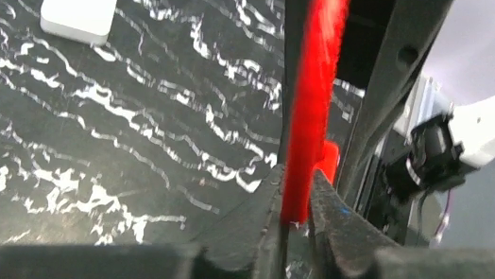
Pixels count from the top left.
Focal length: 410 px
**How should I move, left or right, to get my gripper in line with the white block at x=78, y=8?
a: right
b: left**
b

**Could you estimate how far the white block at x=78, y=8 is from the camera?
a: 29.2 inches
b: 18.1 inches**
b

